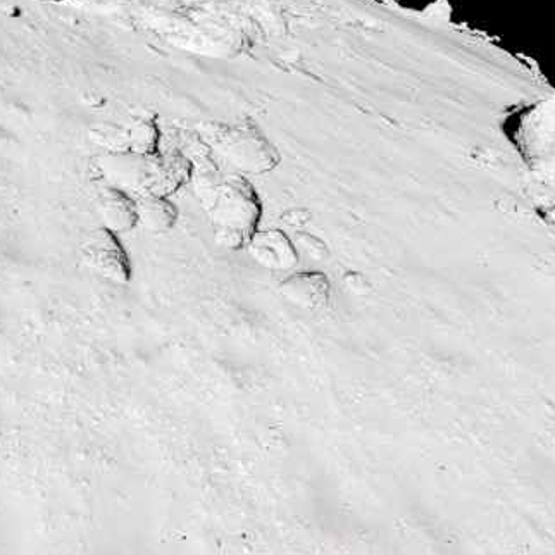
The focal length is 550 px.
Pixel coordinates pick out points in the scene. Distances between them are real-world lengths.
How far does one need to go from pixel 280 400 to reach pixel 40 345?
361 cm

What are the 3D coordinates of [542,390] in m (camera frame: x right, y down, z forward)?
(4.73, 1.90, 11.70)

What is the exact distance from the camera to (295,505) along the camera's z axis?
7941mm

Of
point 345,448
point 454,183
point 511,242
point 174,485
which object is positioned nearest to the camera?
point 174,485

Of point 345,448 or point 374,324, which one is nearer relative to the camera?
point 345,448

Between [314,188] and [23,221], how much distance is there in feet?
22.7

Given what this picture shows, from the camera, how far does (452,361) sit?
439 inches

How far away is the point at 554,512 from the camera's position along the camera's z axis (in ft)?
32.5

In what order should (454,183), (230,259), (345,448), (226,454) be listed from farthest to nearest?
(454,183), (230,259), (345,448), (226,454)

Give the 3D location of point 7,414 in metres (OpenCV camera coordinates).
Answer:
(-3.33, 1.66, 6.79)

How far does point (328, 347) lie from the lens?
32.8 feet

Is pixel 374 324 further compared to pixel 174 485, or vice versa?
pixel 374 324

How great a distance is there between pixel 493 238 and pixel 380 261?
4.30 meters

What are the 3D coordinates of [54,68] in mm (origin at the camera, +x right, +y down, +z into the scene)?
(-5411, -5068, 12134)

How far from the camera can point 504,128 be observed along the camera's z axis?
22.3 m

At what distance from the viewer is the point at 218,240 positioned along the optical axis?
33.1ft

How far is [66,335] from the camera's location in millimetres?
7805

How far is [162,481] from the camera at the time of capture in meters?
7.26

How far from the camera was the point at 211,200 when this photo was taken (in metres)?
10.7

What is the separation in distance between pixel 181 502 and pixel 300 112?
1166 centimetres

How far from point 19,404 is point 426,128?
52.5ft

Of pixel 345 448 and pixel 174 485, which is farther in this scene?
pixel 345 448

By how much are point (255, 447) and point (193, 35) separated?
42.6 ft
